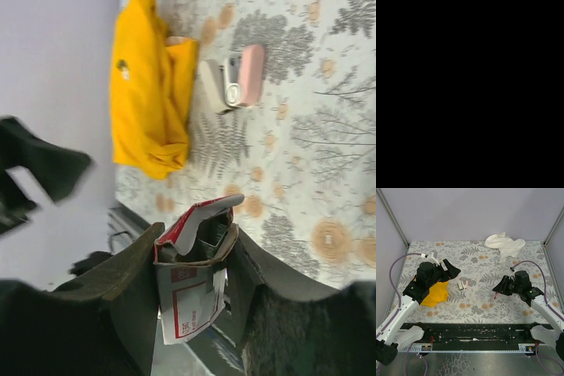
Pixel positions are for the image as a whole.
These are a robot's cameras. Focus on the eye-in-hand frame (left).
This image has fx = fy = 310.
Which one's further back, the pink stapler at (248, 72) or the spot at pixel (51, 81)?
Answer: spot at pixel (51, 81)
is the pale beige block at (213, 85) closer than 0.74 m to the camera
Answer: yes
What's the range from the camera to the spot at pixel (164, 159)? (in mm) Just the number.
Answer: 444
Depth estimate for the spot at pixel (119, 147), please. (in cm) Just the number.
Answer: 58.6
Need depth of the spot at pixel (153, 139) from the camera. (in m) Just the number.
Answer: 0.441
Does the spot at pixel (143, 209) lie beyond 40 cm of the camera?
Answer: yes
